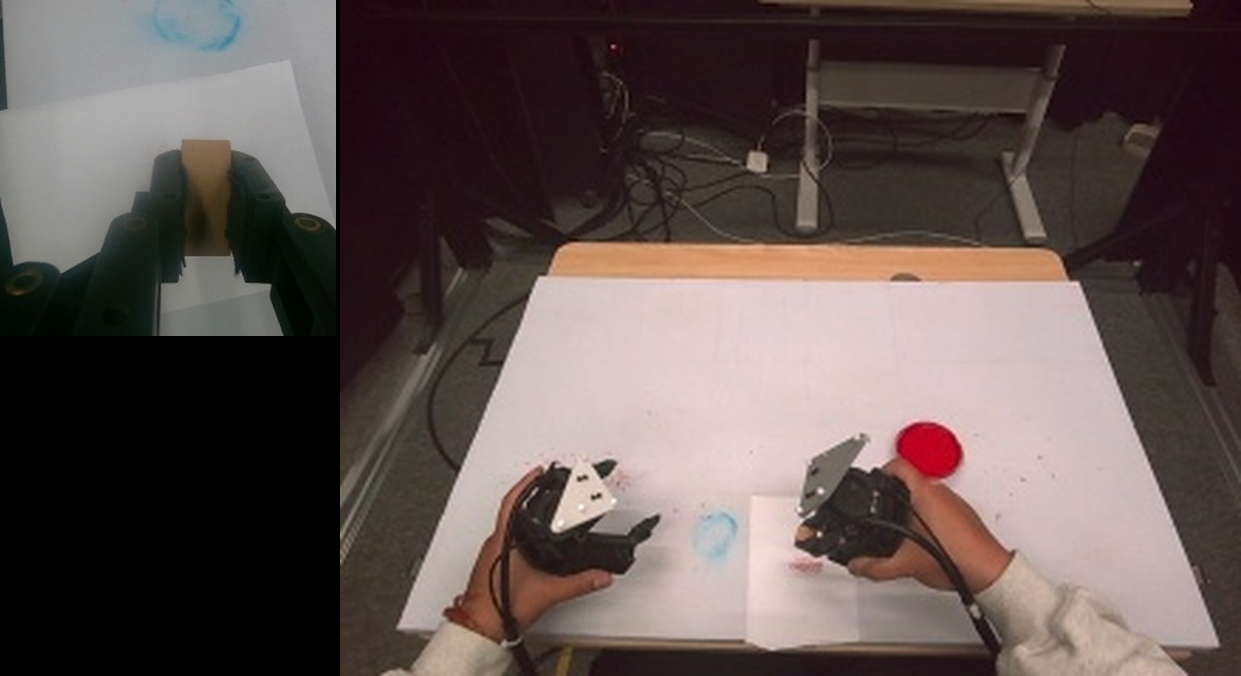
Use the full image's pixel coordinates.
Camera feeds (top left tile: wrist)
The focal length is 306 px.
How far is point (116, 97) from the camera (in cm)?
15.7
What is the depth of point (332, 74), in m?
0.16
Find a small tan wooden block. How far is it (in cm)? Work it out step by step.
Location: (205, 184)
Edges: (206, 140), (206, 255)
Size in pixels = 255 − 140 = 115 px
Actual size ≈ 3.7 cm
Depth = focal length × actual size ÷ size in pixels = 306 × 3.7 ÷ 115 = 9.8 cm
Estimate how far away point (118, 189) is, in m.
0.15
